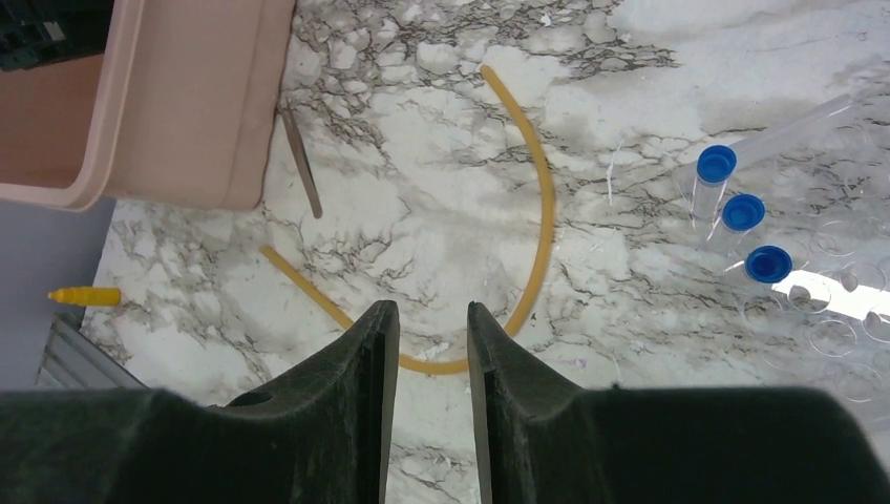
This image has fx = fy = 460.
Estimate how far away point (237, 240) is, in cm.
42.0
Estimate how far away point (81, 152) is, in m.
0.425
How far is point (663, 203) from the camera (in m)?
0.256
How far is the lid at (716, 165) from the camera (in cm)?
16.9
